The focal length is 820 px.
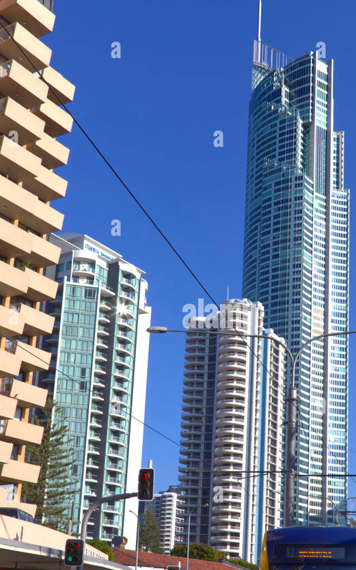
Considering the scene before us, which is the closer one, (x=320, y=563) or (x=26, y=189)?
(x=320, y=563)

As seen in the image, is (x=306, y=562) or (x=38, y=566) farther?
(x=38, y=566)

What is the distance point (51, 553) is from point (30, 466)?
15.8m

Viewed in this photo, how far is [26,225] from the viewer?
52.8m

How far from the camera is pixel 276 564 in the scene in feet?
51.6

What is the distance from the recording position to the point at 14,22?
52481mm

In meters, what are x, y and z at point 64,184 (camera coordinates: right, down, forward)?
(-7.35, -6.51, 54.61)

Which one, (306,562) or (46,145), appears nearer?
(306,562)

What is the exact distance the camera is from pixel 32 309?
5073 centimetres

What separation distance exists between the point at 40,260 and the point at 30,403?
9.11 meters

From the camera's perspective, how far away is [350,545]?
1555 cm

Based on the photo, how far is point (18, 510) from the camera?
1473 inches

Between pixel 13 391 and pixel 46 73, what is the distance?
20165mm

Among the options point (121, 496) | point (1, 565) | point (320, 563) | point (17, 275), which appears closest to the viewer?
point (320, 563)

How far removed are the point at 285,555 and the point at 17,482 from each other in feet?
118

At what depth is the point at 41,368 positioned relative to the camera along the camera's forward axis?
171 ft

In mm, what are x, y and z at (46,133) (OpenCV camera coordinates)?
(-8574, -9819, 55125)

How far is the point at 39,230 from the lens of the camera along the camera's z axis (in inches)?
2109

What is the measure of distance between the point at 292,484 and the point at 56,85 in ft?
127

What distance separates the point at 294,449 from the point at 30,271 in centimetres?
3070

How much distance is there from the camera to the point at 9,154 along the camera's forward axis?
160 ft

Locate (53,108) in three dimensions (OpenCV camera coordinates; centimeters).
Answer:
(-799, -1133, 5459)

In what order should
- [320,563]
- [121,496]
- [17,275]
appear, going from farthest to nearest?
[17,275], [121,496], [320,563]
